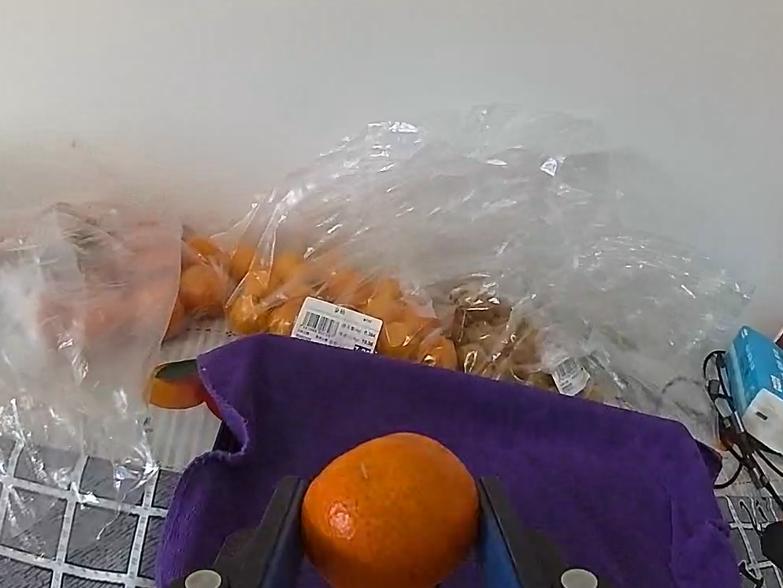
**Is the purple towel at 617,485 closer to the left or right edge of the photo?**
right

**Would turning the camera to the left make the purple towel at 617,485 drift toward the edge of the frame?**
yes

